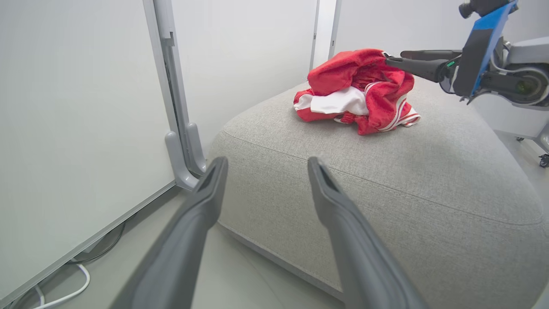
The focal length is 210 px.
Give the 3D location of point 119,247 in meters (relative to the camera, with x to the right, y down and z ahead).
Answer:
(-0.418, 0.267, 0.547)

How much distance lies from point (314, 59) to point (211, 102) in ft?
3.16

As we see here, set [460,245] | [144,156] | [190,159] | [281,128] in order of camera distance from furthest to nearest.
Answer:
[190,159] → [144,156] → [281,128] → [460,245]

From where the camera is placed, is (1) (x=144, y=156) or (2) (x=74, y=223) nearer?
(2) (x=74, y=223)

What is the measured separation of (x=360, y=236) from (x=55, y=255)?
0.66m

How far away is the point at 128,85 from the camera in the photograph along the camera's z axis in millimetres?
480

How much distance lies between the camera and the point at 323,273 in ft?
1.19

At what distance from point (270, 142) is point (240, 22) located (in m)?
0.58

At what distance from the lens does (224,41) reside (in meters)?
0.70

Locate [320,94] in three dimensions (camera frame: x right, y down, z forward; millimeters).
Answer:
(80, -94, 365)

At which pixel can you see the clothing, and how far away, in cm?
[364, 86], 35.2 cm

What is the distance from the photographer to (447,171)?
0.28 metres

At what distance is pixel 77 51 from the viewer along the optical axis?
37.9 cm

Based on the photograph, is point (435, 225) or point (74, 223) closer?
point (435, 225)

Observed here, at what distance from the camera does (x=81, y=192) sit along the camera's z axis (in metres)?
0.45

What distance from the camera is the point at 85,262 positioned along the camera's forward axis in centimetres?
50.4

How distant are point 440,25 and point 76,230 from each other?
155.6 centimetres

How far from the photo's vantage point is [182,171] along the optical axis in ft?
2.25
